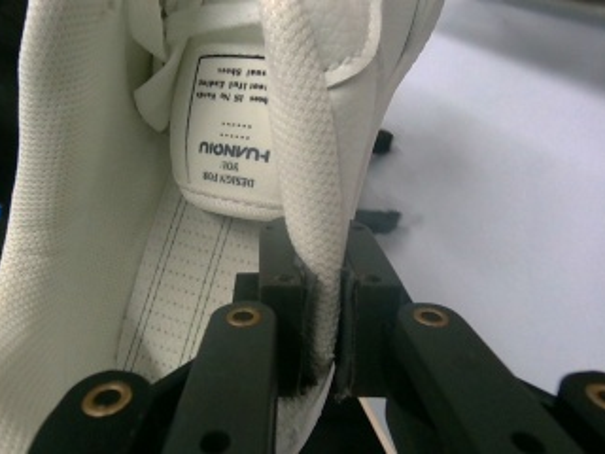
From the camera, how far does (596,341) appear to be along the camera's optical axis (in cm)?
22.8

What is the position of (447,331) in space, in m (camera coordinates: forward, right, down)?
(0.068, 0.023, 0.017)

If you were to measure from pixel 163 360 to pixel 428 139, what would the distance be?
28.7cm

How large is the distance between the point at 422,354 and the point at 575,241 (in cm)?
23.9

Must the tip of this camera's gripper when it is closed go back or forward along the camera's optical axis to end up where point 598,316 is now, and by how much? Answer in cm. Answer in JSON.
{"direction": "forward", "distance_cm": 11.9}

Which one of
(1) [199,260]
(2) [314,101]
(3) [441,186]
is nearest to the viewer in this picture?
(2) [314,101]

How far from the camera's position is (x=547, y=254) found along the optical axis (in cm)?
26.1

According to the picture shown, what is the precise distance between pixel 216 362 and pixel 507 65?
35.5 centimetres

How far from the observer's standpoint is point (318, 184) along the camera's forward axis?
83mm

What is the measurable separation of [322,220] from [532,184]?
250mm

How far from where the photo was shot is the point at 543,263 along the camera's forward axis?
260mm

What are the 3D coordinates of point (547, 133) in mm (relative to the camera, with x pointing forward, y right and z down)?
(290, 166, -64)

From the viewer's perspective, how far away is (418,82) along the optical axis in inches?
15.37

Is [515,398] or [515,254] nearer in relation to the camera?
[515,398]

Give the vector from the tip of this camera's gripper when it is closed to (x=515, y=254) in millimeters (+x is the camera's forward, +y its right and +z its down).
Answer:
(161, 135, 11)

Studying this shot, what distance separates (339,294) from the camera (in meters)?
0.087

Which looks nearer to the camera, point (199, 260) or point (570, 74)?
point (199, 260)

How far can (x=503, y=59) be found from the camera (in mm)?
336

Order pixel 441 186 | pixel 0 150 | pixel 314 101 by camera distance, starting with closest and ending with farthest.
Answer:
pixel 314 101 → pixel 441 186 → pixel 0 150

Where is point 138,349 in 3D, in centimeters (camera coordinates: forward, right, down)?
(15.9, -6.5, 4.9)

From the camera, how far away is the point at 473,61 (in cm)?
35.7

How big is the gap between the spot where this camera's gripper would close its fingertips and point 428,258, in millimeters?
222

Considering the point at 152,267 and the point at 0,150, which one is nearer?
the point at 152,267

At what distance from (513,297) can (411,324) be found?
0.226m

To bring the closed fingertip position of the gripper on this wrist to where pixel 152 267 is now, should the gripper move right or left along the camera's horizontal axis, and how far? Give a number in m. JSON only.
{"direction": "left", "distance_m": 0.063}

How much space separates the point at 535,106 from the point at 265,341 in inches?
12.24

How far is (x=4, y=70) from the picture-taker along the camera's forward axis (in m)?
1.009
